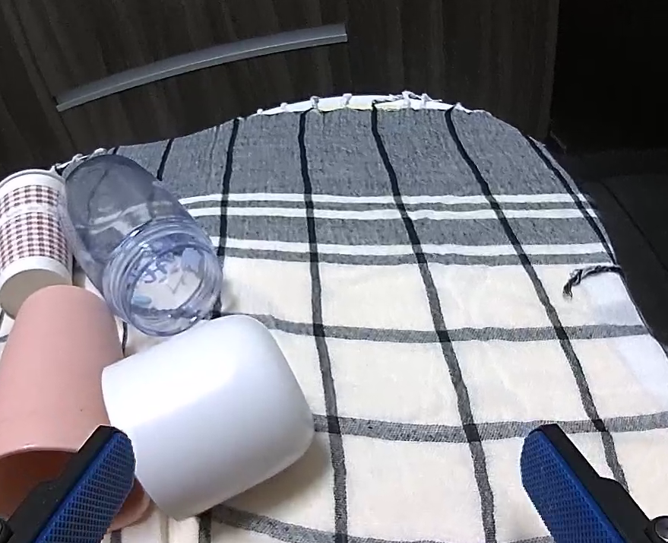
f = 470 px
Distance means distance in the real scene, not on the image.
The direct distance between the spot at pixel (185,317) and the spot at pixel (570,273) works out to 22 cm.
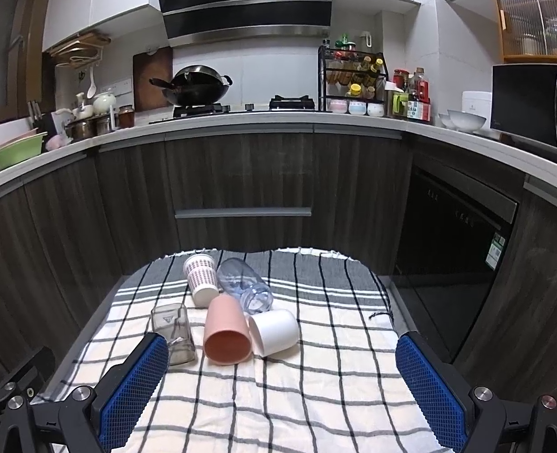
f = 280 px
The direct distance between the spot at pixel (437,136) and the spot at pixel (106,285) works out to 154 cm.
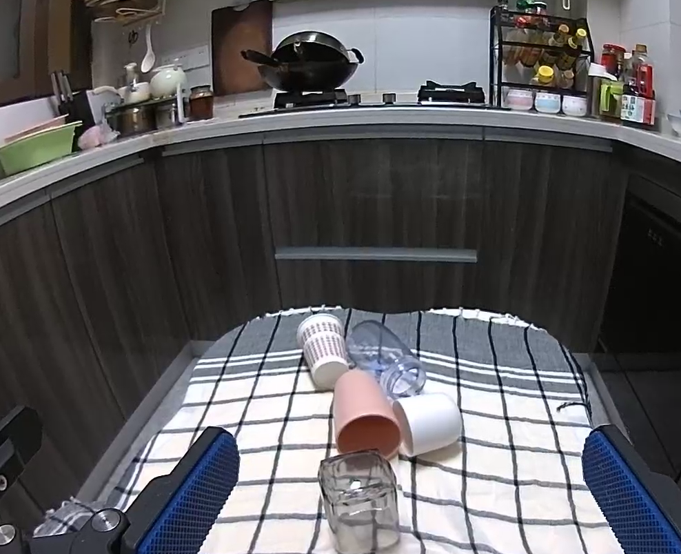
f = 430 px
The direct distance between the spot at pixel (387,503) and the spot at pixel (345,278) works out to 97 cm.
